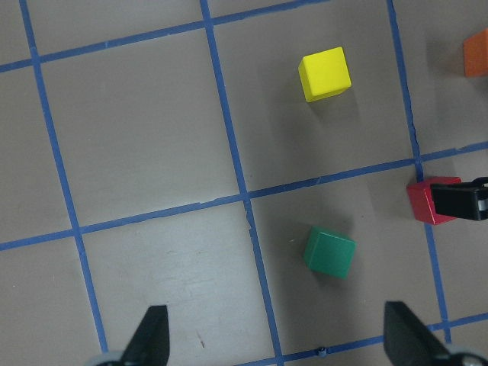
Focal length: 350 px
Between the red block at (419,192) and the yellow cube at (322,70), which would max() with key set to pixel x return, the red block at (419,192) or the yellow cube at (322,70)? The red block.
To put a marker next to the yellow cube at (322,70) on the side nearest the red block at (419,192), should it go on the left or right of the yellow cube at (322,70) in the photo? Right.
